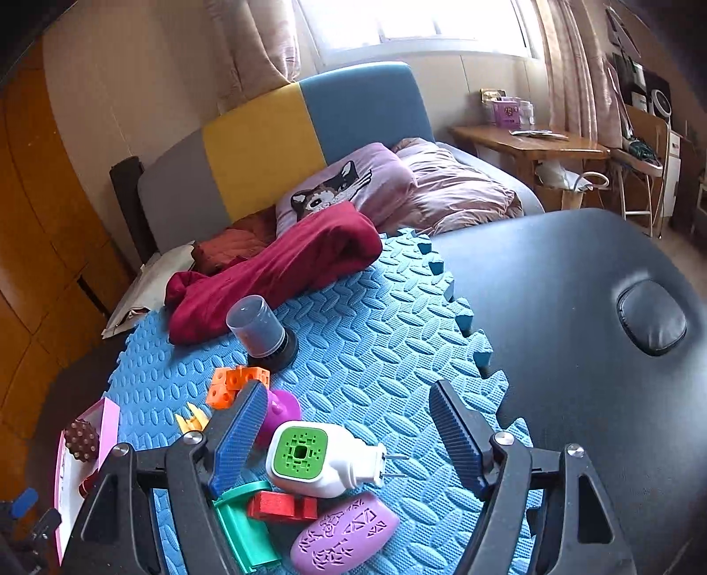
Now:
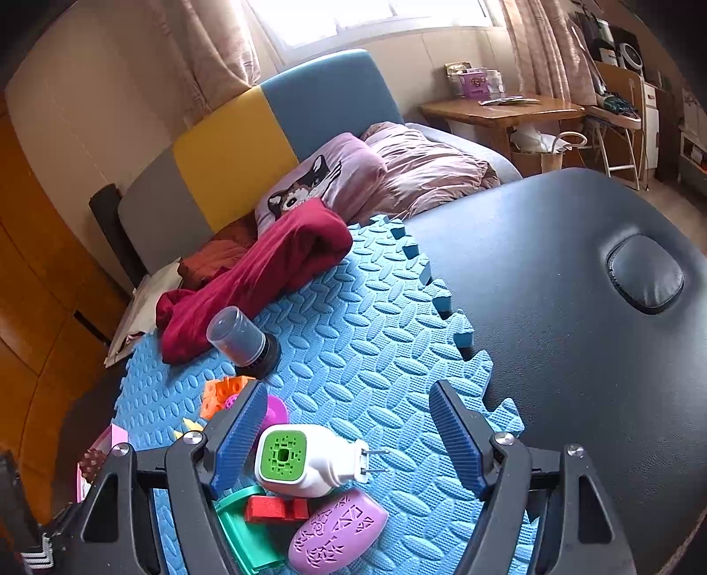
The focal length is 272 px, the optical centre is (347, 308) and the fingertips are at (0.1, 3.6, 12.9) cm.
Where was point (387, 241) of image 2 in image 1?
[414, 255]
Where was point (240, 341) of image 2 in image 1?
[261, 332]
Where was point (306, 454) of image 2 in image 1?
[326, 453]
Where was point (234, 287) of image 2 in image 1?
[255, 277]
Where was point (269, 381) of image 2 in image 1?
[283, 376]
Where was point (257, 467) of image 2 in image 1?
[269, 462]
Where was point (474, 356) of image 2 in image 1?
[491, 375]
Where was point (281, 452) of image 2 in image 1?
[298, 449]
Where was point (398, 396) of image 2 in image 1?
[417, 405]
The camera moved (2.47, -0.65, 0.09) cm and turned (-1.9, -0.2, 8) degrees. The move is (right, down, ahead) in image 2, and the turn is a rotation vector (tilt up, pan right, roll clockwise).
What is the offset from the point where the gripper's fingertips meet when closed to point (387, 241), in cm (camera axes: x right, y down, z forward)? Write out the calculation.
In image 1: (414, 255)
Lens distortion: small
Corrected for the turn = (414, 255) rotated by (1.9, 0.2, -8) degrees = (407, 237)
Disparity in x = 407 - 387 = 20 px
Pixels from centre = 407 - 347 = 60 px
Depth = (focal length * move right - pixels from centre * move ahead) / disparity = (272 * 2.47 - 60 * 0.09) / 20 = (671.84 - 5.4) / 20 = 666.44 / 20 = 33.3 cm
Right of the camera ~ 5.1 cm
Down from the camera ~ -8.5 cm
Offset = (right, down, depth) - fingertips = (5.1, -8.5, 33.3) - (0.1, 3.6, 12.9) = (5.0, -12.1, 20.4) cm
Would the fingertips close on that exact spot? no
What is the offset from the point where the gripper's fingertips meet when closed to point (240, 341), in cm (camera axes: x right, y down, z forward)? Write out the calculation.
In image 1: (261, 332)
Lens distortion: too large to triangulate
Depth by eye ~ 23.5 cm
Right of the camera ~ -9.8 cm
Down from the camera ~ 3.0 cm
Offset = (right, down, depth) - fingertips = (-9.8, 3.0, 23.5) - (0.1, 3.6, 12.9) = (-9.9, -0.6, 10.6) cm
Would the fingertips close on that exact spot? no
